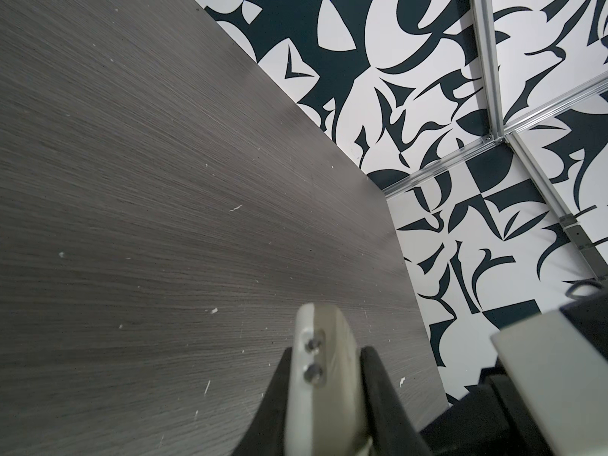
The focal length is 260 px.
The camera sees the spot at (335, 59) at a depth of 55 centimeters.
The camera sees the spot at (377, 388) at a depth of 7 centimeters.
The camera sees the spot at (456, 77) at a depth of 61 centimeters.
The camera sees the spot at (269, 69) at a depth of 55 centimeters.
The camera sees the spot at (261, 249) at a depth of 33 centimeters.
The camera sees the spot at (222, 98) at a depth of 38 centimeters.
